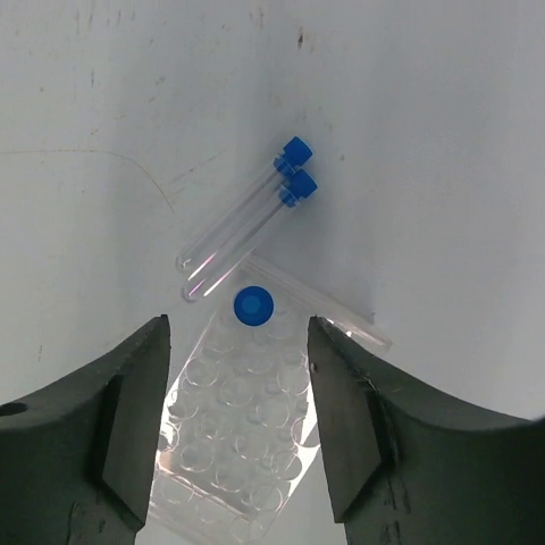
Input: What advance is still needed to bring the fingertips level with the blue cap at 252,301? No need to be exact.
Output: 0.05 metres more.
